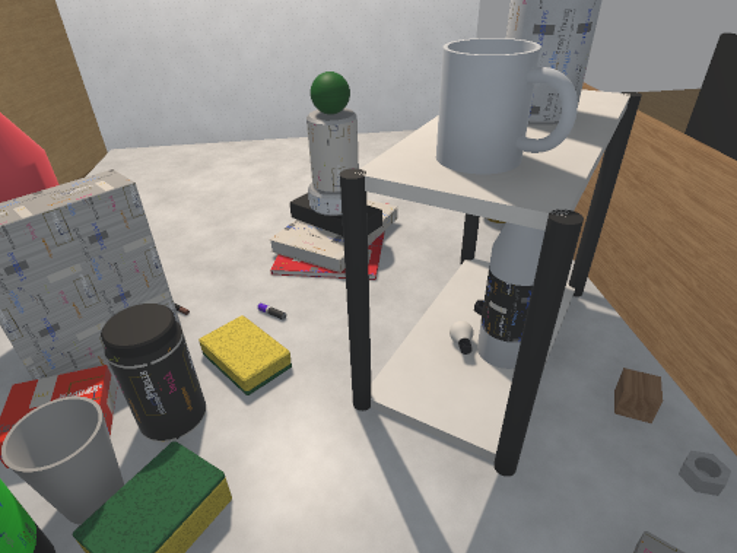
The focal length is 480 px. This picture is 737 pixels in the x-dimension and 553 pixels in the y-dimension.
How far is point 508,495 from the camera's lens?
437 millimetres

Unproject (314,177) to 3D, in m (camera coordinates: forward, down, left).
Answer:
(0.742, -0.151, 0.083)

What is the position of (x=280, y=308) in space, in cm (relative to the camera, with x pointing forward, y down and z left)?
(66.8, 4.5, 12.2)

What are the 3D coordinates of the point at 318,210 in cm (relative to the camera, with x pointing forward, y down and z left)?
(75.9, -10.3, 7.8)

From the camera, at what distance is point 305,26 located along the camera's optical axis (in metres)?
1.120

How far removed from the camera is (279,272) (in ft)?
2.412

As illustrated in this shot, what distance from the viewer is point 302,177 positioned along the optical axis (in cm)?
104.5

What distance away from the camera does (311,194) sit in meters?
0.755

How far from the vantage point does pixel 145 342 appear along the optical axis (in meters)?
0.417

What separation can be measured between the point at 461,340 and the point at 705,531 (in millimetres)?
270

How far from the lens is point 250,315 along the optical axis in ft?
2.152

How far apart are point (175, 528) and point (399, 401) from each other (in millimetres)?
240

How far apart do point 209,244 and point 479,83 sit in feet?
1.965

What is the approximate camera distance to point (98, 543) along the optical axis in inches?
14.30

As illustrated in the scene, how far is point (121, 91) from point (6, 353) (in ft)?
2.567

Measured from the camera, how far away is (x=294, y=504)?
16.98 inches

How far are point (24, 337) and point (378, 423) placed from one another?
1.250 feet

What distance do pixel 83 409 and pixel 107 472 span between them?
58 mm
